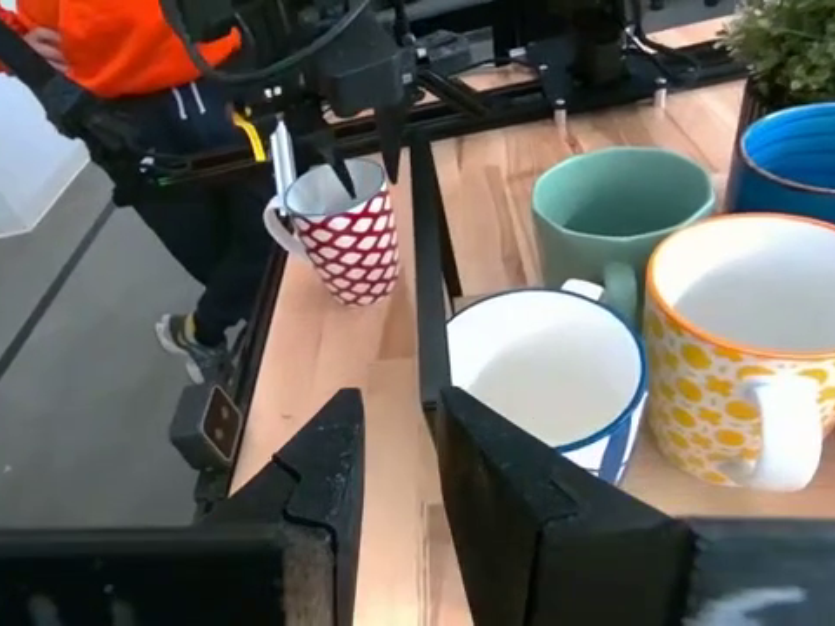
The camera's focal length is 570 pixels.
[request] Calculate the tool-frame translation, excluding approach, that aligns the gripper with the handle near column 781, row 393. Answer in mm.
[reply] 141 mm to the right, 39 mm down
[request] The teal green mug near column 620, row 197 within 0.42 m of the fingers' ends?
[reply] Yes
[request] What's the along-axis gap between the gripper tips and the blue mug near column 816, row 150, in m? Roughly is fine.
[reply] 0.22 m
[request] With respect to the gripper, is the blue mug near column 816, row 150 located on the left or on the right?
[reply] Right
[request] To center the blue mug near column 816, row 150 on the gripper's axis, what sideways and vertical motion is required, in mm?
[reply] 240 mm to the right, 33 mm up
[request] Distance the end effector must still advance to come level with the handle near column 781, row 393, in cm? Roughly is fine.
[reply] 8 cm
